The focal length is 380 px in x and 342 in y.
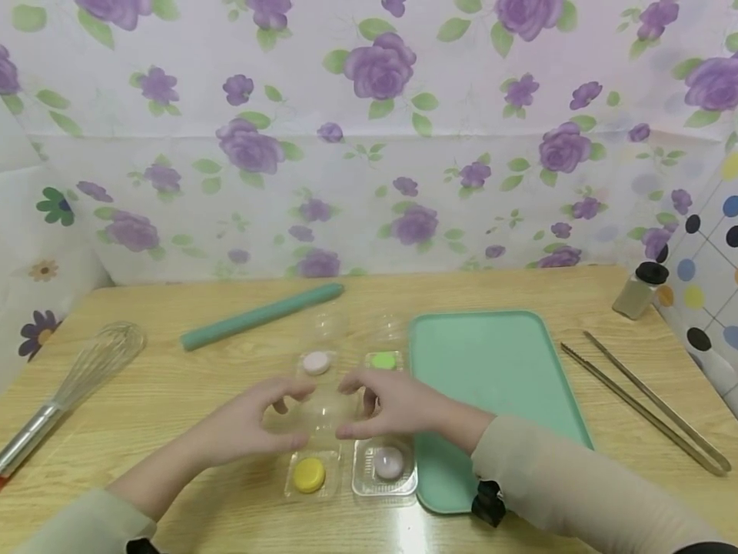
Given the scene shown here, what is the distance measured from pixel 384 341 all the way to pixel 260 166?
0.341 metres

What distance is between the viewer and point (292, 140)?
54.7 cm

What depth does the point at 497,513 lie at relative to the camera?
358mm

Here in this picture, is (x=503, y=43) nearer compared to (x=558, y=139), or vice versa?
(x=503, y=43)

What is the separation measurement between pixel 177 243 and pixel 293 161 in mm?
262

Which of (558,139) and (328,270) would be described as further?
(328,270)

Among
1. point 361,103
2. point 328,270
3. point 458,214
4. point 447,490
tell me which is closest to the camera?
point 447,490

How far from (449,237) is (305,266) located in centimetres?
26.7

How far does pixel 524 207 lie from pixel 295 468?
538 mm

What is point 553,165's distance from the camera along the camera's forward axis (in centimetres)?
55.9

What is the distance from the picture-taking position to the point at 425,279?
0.692 meters

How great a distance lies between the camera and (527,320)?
595 millimetres

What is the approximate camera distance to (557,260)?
0.694 m

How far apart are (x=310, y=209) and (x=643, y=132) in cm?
53.3

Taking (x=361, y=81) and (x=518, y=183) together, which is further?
(x=518, y=183)

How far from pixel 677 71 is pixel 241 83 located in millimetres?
575

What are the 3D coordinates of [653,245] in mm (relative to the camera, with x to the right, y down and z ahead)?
(504, -63, 611)

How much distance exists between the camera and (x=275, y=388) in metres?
0.423

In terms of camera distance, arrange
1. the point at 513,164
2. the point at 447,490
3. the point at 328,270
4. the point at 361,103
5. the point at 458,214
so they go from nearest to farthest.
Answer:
the point at 447,490, the point at 361,103, the point at 513,164, the point at 458,214, the point at 328,270

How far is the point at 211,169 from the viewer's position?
22.29 inches

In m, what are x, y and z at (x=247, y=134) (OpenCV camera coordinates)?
(-0.162, -0.216, 0.542)

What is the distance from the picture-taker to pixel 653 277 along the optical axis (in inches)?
21.14

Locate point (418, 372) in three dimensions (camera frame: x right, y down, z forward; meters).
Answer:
(0.073, 0.153, 0.543)
